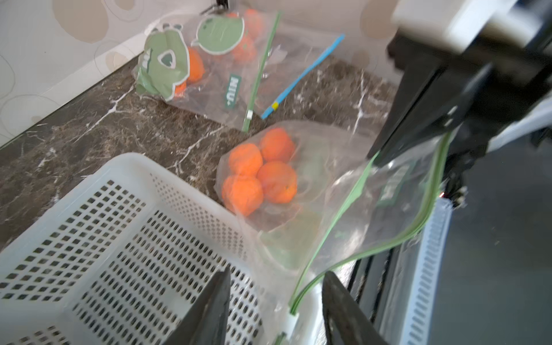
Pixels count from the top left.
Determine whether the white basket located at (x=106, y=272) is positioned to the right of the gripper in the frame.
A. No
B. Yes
A
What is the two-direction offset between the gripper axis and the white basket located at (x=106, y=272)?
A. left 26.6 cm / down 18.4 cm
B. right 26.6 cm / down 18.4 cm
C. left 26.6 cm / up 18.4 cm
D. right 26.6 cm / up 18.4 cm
A
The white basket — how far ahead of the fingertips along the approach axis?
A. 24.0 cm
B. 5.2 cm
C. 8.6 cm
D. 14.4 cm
D
